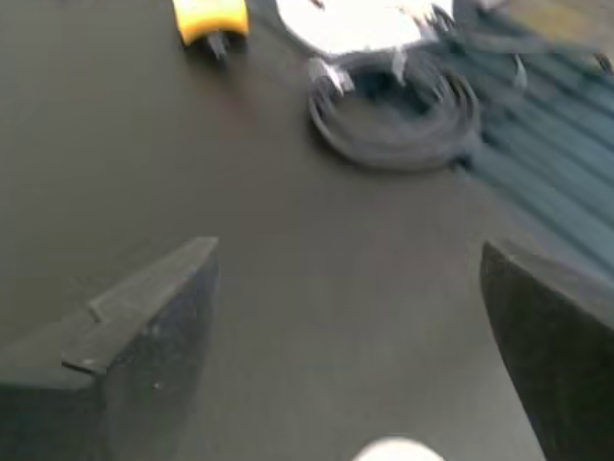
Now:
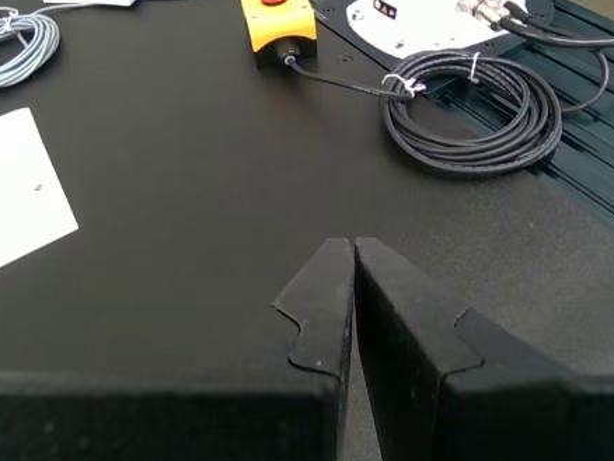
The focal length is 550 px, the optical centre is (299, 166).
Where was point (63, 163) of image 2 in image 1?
out of view
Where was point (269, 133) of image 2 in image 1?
[194, 122]
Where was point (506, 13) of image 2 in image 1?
[432, 14]
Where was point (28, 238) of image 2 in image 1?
out of view
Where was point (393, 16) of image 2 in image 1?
[321, 6]
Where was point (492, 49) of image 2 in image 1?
[418, 49]
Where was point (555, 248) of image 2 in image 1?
[470, 241]
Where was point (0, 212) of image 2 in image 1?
out of view
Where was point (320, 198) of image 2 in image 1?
[242, 187]
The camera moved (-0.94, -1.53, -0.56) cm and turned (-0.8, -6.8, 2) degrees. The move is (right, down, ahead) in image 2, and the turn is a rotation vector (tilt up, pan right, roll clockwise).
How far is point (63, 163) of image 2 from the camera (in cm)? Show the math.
Match in image 1: out of view, so can't triangulate
Depth ≈ 52.9 cm
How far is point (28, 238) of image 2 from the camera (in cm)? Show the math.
Match in image 1: out of view, so can't triangulate
Depth ≈ 46.6 cm
